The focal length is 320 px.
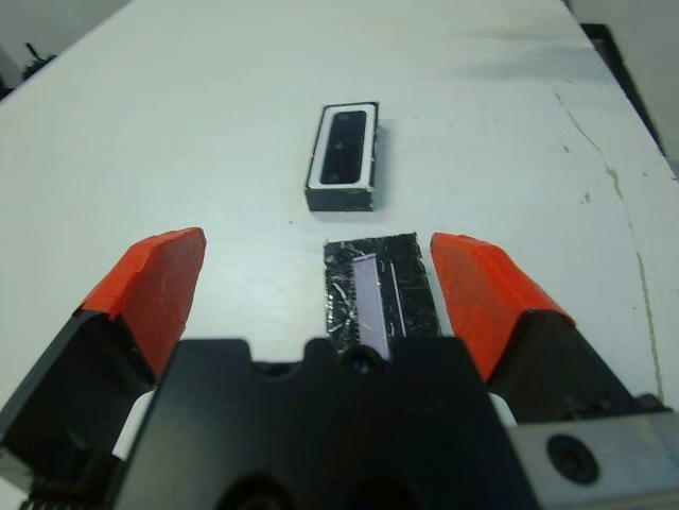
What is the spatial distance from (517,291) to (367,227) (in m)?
0.152

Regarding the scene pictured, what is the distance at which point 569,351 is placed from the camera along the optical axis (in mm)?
64

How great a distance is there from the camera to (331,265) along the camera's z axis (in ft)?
0.586

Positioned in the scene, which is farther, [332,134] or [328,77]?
[328,77]

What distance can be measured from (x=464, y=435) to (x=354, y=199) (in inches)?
7.64

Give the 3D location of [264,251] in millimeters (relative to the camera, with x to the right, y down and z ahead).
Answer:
(-39, -12, 228)

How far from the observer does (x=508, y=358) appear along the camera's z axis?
7.8cm

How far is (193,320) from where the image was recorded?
8.02 inches

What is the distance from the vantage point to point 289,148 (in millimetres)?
293

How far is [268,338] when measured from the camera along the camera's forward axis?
7.44 inches

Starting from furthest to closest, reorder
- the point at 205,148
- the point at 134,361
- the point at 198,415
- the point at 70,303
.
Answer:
the point at 205,148 → the point at 70,303 → the point at 134,361 → the point at 198,415

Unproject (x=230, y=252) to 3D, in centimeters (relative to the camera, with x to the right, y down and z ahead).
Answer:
(-6.4, -1.1, 23.2)

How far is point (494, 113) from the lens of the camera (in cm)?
27.2

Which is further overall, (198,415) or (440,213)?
(440,213)

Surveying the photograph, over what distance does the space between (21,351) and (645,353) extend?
1.171ft

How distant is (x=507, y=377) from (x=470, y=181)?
0.189m

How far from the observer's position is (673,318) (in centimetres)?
15.9

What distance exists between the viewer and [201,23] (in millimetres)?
510

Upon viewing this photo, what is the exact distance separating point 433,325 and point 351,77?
0.306 meters

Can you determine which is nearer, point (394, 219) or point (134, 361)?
point (134, 361)

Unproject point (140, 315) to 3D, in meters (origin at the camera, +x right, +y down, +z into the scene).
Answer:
(-0.045, 0.012, 0.081)

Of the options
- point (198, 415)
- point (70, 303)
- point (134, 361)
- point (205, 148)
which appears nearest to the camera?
point (198, 415)

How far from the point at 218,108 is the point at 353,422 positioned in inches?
14.92
